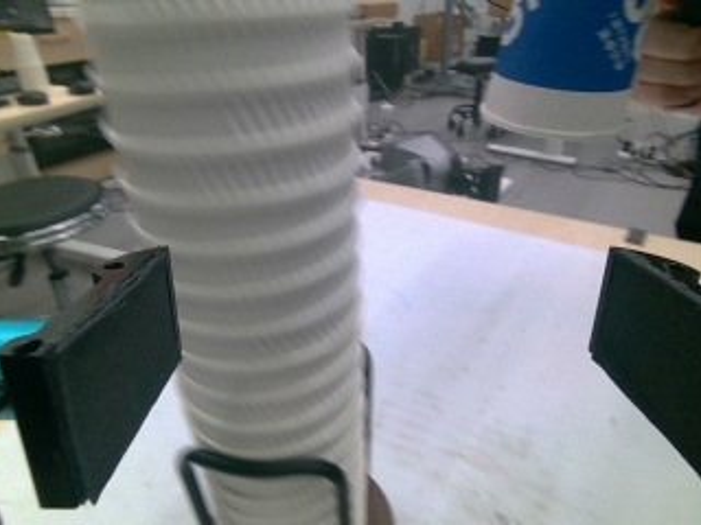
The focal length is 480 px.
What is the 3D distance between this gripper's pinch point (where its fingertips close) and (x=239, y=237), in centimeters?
4.6

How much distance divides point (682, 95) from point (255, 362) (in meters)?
0.32

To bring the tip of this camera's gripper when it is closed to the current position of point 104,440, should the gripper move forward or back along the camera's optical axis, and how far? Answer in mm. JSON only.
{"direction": "back", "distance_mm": 41}

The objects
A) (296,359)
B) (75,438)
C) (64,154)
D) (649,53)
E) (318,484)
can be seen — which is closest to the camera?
(75,438)

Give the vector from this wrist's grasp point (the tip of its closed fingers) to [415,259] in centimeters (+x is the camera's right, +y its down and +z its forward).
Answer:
(6.7, -1.0, 44.4)

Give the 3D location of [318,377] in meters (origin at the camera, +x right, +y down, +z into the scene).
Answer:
(-0.011, 0.041, 0.168)

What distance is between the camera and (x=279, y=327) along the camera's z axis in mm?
150

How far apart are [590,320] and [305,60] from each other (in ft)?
1.39

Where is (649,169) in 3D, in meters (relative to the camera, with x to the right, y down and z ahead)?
(1.583, -0.494, 2.533)

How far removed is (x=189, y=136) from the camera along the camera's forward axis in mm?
118

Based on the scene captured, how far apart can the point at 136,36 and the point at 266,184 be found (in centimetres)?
4.6

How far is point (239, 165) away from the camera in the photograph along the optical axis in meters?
0.12

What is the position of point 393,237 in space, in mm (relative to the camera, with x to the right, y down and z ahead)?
(54, -32, 607)

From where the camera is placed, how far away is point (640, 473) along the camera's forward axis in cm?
31.1

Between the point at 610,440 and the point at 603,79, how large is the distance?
0.24m

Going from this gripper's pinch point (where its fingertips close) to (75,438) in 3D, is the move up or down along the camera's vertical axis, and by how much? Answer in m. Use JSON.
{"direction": "down", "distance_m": 0.018}

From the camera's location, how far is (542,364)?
0.40 meters

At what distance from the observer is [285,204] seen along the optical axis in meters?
0.13

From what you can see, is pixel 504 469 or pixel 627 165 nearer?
pixel 504 469

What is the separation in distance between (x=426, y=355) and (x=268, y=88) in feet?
1.09

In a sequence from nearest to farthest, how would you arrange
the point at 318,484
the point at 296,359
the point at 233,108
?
1. the point at 233,108
2. the point at 296,359
3. the point at 318,484

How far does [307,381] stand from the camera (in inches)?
6.52

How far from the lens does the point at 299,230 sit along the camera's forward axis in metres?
0.14

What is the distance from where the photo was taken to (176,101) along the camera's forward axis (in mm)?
113

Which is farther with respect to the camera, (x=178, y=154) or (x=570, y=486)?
(x=570, y=486)

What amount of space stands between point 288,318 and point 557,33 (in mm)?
194
